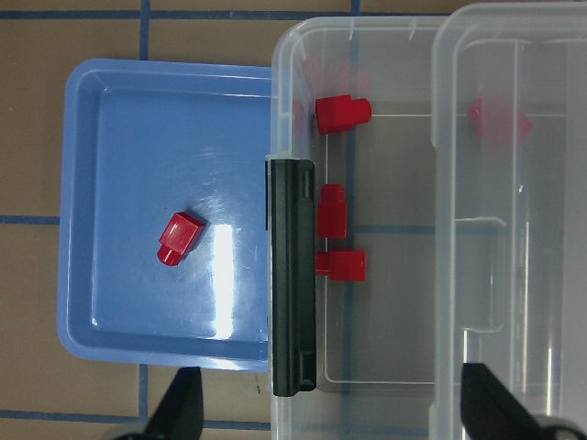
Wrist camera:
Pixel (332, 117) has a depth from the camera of 44 centimetres.
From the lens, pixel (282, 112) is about 31 centimetres away.
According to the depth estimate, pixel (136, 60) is 46 centimetres from the camera.
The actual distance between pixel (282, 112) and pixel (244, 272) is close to 23 centimetres.
